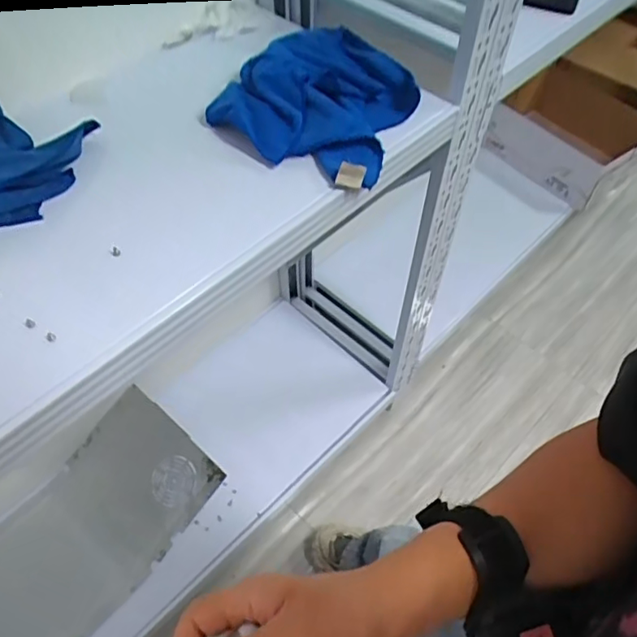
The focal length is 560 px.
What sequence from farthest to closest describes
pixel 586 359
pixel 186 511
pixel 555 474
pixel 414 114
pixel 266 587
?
1. pixel 586 359
2. pixel 186 511
3. pixel 414 114
4. pixel 555 474
5. pixel 266 587

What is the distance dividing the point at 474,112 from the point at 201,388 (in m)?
0.84

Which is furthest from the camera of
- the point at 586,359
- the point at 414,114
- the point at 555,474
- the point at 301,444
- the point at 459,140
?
the point at 586,359

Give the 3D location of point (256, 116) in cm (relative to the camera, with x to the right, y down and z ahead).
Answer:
(-7.5, -24.3, 67.4)

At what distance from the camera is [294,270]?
1.38 m

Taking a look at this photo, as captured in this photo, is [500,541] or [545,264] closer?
[500,541]

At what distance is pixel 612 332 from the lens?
5.348 feet

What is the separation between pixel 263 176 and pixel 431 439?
0.96 m

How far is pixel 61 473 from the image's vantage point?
1.23m

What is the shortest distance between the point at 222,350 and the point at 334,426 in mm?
331

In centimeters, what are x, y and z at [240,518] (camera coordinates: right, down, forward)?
(-16.5, 42.5, 119.1)

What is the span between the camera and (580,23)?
2.825ft

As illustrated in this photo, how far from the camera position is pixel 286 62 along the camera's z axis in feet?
2.33

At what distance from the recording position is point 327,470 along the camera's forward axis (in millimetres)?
1352

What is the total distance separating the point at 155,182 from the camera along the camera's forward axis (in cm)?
74.1

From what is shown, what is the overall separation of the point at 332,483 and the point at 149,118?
3.033 feet

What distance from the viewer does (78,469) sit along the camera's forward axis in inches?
49.02

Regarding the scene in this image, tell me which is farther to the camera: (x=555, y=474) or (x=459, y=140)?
(x=459, y=140)

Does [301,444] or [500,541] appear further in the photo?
[301,444]

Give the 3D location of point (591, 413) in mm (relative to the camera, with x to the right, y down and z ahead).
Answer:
(692, 241, 1418)

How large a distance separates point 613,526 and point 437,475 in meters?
1.07

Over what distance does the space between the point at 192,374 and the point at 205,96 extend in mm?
691

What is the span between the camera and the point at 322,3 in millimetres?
992
